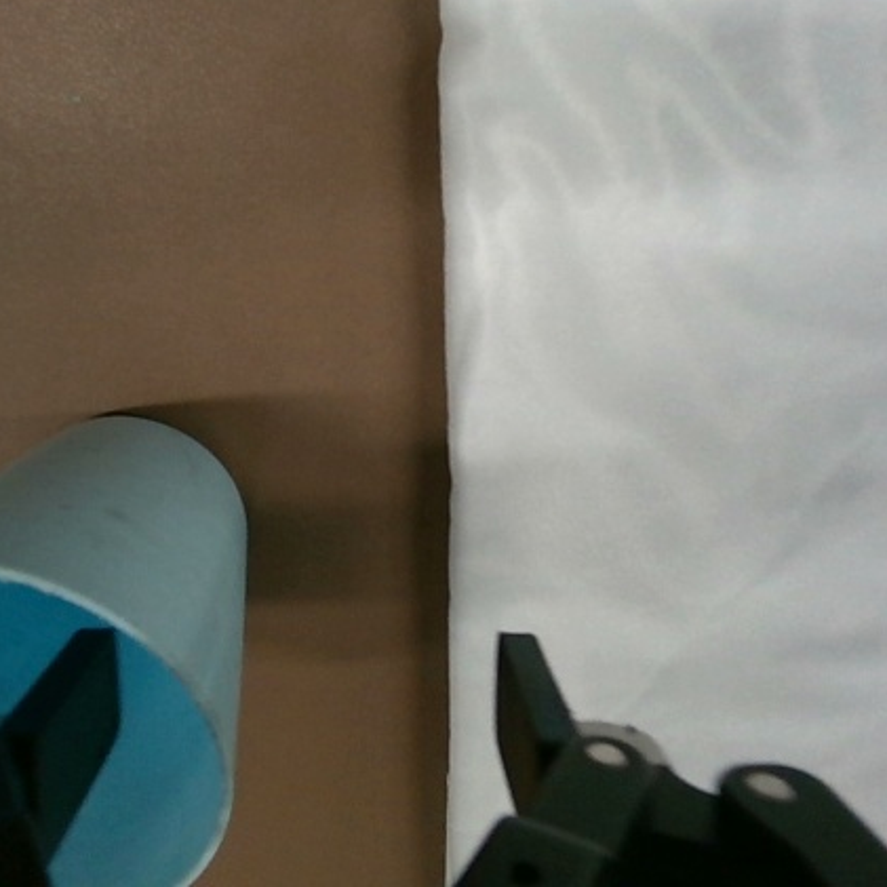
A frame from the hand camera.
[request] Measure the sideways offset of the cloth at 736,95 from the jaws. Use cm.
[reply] Right 8.4 cm
